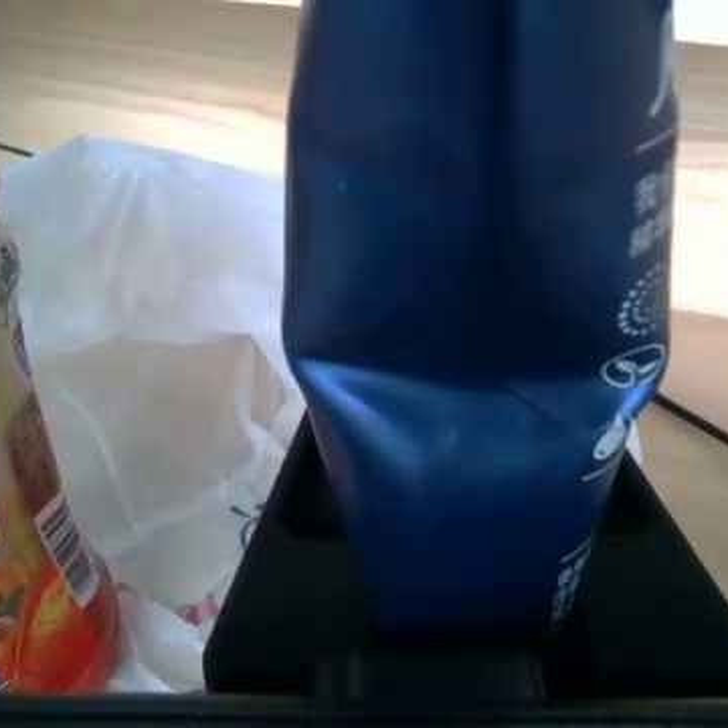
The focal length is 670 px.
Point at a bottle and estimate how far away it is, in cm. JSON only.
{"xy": [484, 112], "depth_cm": 4.5}
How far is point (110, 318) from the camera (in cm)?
25.9
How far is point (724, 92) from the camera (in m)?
0.345
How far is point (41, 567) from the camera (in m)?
0.161
